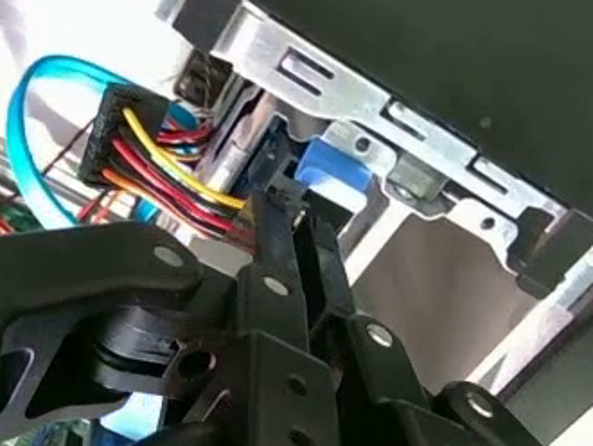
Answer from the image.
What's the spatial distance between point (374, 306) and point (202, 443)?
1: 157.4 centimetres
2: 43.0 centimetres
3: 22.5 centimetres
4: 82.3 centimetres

3

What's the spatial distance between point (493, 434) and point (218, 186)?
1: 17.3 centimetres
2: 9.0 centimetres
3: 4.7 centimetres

2

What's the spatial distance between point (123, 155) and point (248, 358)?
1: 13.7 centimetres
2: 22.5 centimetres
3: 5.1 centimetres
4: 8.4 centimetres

4

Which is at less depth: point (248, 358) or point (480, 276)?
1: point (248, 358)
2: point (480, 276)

1

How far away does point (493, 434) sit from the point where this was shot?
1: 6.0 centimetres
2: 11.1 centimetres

2

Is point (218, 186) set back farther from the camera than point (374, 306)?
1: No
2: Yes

1

